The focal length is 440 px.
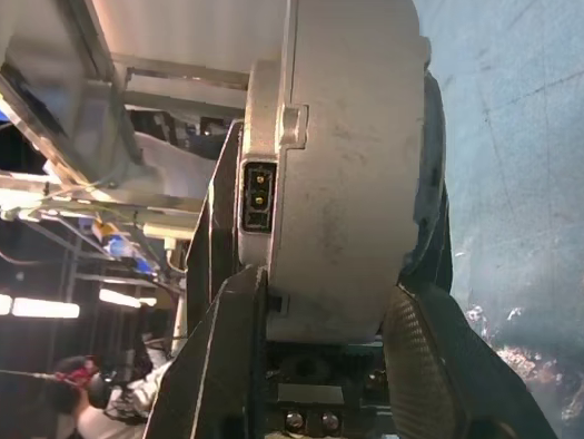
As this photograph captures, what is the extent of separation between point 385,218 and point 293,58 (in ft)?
0.112

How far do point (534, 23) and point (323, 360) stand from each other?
0.187 metres

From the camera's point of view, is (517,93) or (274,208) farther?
(517,93)

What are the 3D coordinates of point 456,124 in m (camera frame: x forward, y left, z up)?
(0.258, -0.094, 0.054)

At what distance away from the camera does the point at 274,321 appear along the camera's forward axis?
0.288 ft

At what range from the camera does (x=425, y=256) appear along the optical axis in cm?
9.5

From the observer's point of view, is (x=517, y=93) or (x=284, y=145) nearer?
(x=284, y=145)

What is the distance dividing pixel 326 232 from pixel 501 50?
0.643 ft

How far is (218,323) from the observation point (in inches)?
2.78

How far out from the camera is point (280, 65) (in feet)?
0.295

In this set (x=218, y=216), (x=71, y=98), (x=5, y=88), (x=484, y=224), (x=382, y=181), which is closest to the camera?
(x=382, y=181)

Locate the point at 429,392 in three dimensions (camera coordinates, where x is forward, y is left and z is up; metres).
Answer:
(0.069, -0.021, -0.027)

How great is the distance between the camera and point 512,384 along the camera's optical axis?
6.5 cm

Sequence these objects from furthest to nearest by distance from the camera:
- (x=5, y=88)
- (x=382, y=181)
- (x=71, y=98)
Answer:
(x=71, y=98) > (x=5, y=88) > (x=382, y=181)

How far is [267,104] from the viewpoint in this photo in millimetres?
87

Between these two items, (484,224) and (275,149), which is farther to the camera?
(484,224)

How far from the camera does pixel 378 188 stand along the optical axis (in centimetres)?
7.9

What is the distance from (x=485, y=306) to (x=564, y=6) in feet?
0.434

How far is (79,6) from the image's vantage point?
73.8cm

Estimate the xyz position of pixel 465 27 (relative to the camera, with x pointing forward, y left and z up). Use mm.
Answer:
(265, -102, 113)

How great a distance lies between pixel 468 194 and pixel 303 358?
163 millimetres

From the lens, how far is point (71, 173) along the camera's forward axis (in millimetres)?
819

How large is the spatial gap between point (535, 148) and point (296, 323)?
15.4 cm
